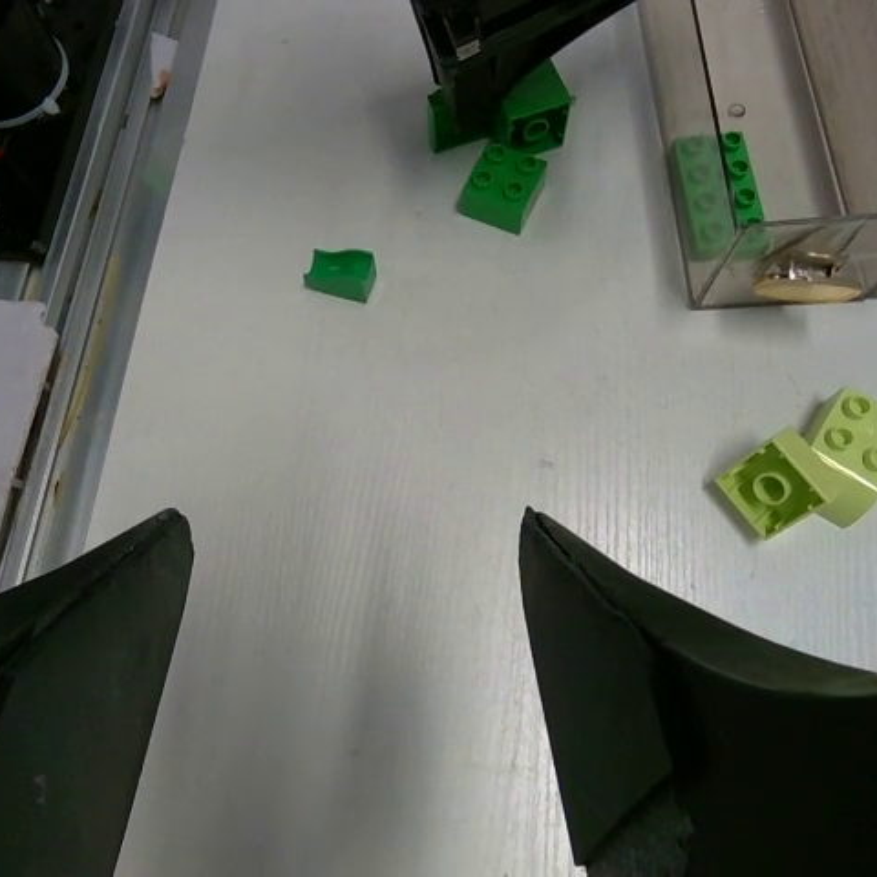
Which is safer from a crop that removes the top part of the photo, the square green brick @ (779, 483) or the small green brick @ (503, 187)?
the square green brick
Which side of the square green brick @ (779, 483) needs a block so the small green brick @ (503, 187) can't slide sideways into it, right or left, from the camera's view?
left
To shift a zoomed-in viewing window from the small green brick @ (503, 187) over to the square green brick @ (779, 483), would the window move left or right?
right
